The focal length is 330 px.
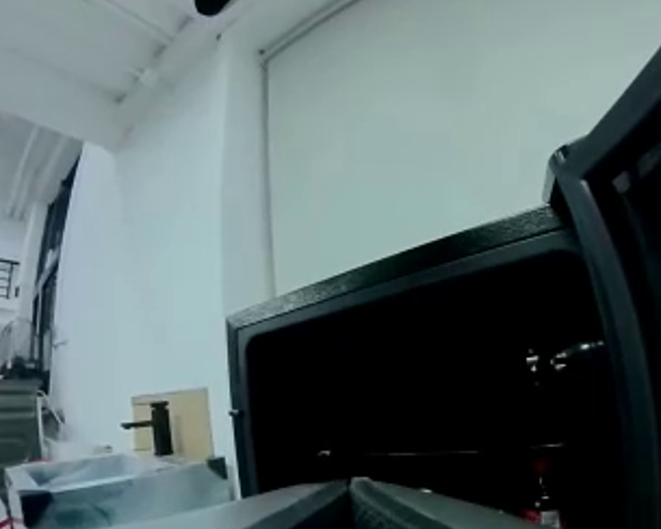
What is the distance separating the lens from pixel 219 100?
4.338 feet

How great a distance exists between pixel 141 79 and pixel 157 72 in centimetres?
9.9

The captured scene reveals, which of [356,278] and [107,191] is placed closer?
[356,278]

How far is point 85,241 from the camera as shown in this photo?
210.4 cm

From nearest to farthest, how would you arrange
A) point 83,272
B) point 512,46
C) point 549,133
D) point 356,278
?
point 356,278, point 549,133, point 512,46, point 83,272

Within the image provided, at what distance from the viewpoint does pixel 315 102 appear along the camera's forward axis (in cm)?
129.8

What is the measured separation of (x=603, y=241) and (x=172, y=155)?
1.706m

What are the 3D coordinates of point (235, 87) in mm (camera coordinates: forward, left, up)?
(1380, 421, 787)

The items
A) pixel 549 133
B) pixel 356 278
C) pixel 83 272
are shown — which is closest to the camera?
pixel 356 278

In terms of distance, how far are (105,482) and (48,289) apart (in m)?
4.768

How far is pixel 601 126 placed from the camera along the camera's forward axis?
11.7cm

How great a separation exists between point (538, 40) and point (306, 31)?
1096 mm

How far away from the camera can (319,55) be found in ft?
4.535

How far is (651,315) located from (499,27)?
1.234m

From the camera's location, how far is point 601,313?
0.425 feet

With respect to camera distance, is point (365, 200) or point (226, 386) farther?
point (365, 200)

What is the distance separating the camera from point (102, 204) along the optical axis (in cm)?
200.4

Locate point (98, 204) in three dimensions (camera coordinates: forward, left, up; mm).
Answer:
(2085, 1627, 462)

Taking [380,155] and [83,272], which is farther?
[83,272]

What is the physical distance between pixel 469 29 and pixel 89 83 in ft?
7.442

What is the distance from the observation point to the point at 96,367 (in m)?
1.559

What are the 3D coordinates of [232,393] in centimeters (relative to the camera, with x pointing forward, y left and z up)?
(33.7, 11.0, -14.0)

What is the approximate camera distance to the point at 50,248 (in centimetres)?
414.7
